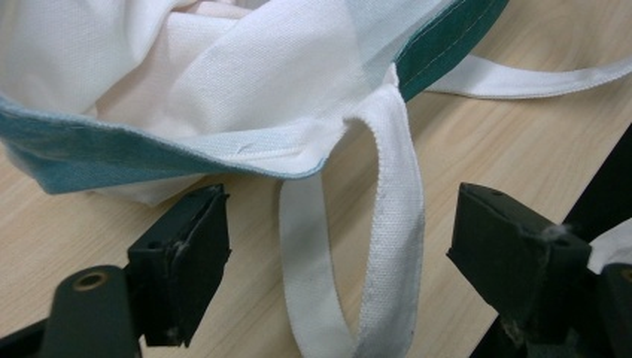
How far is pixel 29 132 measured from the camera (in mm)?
79

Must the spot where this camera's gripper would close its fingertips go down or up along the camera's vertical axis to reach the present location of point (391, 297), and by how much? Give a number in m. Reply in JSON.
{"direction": "down", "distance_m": 0.026}

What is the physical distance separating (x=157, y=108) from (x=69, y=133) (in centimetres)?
6.6

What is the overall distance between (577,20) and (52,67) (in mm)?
276

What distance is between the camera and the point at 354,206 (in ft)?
0.511

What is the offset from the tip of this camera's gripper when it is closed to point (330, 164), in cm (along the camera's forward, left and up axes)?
(5.0, 0.3, 1.3)

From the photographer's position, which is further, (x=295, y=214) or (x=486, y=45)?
(x=486, y=45)

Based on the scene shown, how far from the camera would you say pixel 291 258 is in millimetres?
145

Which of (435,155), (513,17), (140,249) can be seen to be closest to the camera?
(140,249)

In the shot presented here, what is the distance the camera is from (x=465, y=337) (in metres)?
0.138

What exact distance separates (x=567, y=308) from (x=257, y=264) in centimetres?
11.1

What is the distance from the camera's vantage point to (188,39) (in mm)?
133

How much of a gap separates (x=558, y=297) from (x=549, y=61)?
17.6cm

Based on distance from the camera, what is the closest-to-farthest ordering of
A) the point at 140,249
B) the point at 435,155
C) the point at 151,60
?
the point at 140,249, the point at 151,60, the point at 435,155

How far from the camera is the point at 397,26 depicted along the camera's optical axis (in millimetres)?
139

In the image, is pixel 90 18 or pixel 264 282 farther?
pixel 264 282

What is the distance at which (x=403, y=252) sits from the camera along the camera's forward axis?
0.293 ft

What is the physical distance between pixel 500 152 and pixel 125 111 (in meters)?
0.182

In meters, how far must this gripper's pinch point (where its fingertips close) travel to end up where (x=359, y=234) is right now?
0.045

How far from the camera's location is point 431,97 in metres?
0.177

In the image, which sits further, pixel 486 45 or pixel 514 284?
pixel 486 45

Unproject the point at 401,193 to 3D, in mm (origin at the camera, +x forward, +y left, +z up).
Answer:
(88, -24, -4)

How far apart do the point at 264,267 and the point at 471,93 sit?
14.3 cm

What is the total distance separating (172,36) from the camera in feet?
0.441

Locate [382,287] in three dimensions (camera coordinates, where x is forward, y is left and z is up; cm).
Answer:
(8.8, -1.9, -3.0)

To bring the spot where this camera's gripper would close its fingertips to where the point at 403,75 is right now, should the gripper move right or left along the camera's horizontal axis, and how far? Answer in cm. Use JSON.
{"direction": "right", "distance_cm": 2.4}

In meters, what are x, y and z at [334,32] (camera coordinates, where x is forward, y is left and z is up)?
(0.128, -0.008, 0.058)
